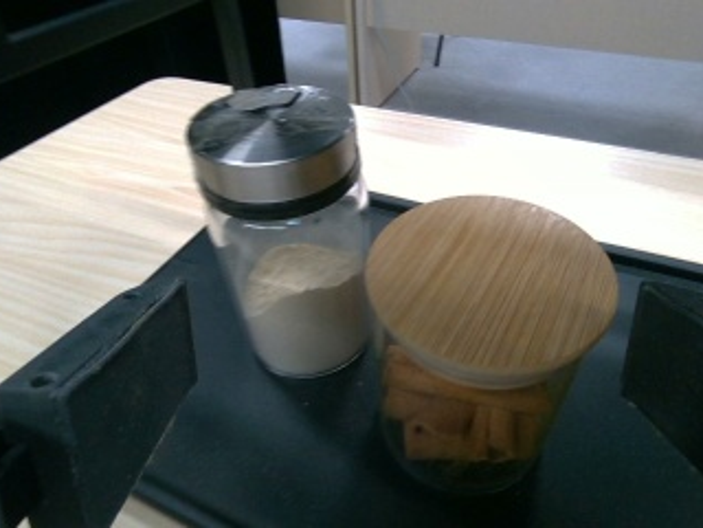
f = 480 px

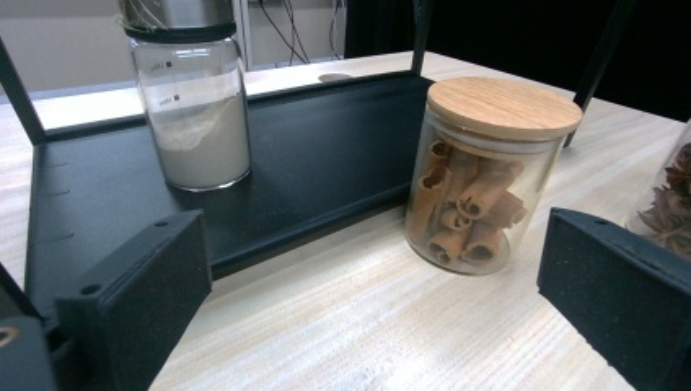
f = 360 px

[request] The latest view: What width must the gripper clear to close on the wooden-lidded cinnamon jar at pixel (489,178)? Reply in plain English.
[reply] I'd estimate 0.071 meters.
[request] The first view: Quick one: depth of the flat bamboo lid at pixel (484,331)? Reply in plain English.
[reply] 0.136 meters or so.
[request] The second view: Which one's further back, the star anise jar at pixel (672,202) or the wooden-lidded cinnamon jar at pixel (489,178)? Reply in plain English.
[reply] The star anise jar is more distant.
